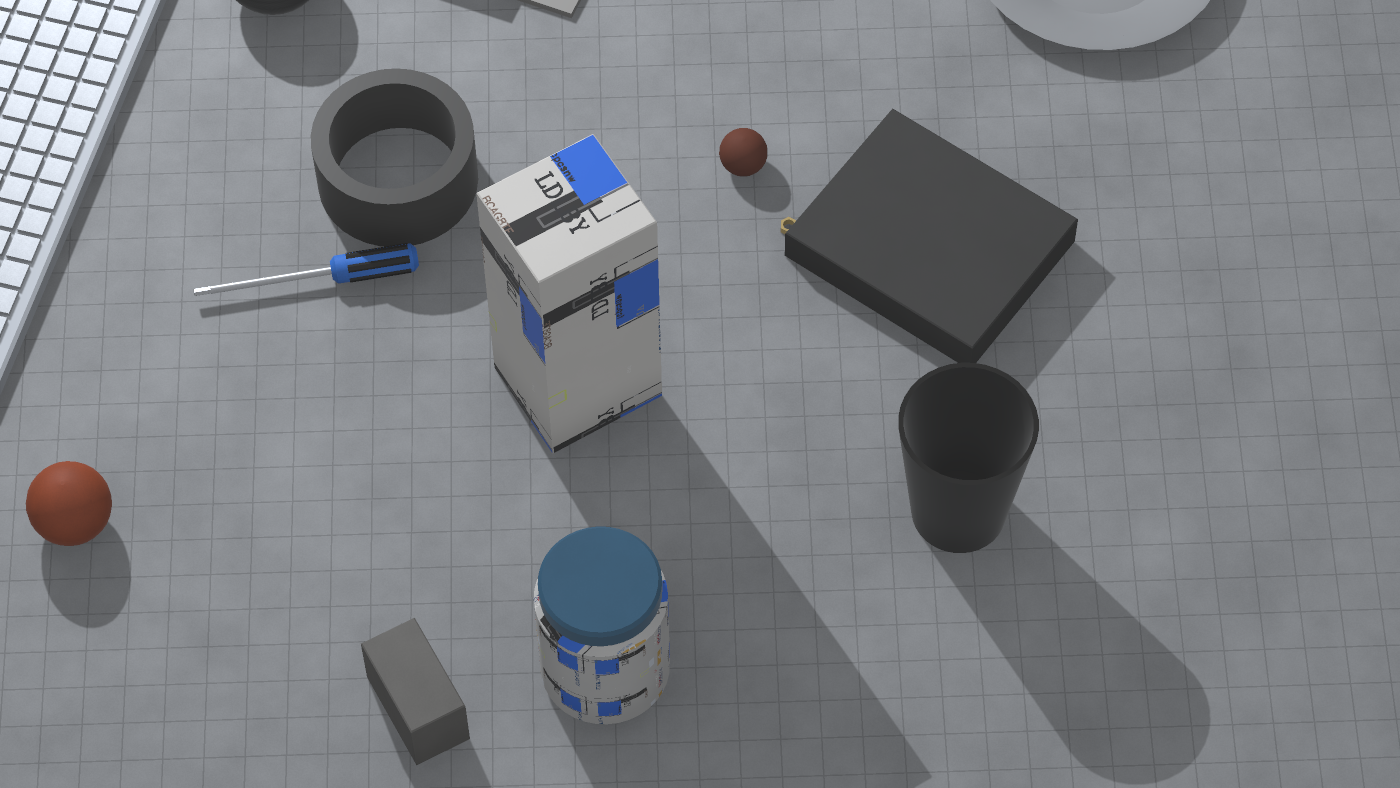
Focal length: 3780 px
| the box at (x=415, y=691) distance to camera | 208 cm |
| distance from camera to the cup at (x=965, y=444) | 218 cm |
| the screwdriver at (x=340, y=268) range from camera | 225 cm |
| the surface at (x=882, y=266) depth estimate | 224 cm |
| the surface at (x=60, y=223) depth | 227 cm |
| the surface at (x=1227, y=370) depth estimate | 224 cm |
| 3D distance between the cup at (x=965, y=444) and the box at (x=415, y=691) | 35 cm |
